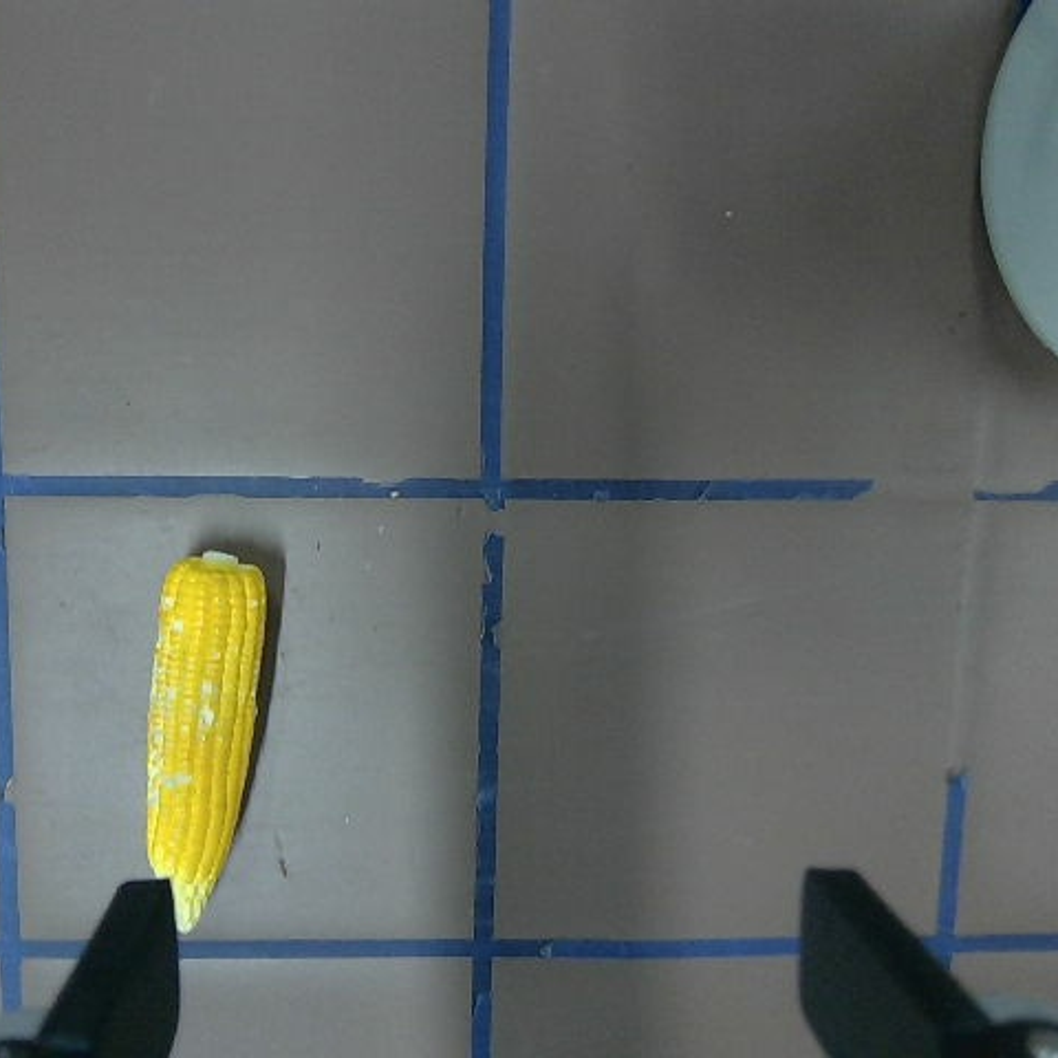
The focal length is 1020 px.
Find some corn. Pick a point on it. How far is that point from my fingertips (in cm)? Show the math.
Where the fingertips would meet: pixel (479, 899), depth ≈ 16.0 cm
Corn: pixel (214, 596), depth ≈ 45.1 cm
Forward = object depth − fingertip depth = 45.1 − 16.0 = 29.1 cm
Right of the fingertips ≈ -9.4 cm
Down from the fingertips ≈ -3.0 cm
Total distance = √(forward² + right² + down²) = √(29.1² + (-9.4)² + (-3.0)²) = 30.7 cm
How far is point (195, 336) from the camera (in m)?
0.479
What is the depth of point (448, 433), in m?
0.488
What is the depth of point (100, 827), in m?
0.511
